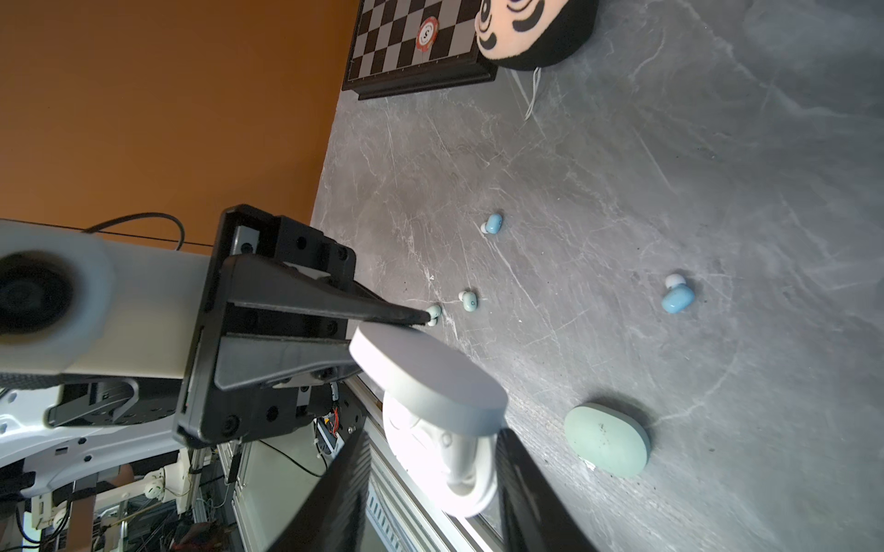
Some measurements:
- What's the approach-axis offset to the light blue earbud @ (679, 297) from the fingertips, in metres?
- Still 0.129 metres.
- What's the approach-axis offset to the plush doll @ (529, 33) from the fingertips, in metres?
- Still 0.266 metres.
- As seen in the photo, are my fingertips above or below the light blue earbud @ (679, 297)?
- The fingertips appear below the light blue earbud @ (679, 297) in the photo.
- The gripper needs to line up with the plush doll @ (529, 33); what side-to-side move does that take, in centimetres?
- It's 8.9 centimetres right.
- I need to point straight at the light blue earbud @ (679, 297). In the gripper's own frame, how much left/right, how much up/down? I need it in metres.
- It's 0.184 metres right and 0.033 metres down.
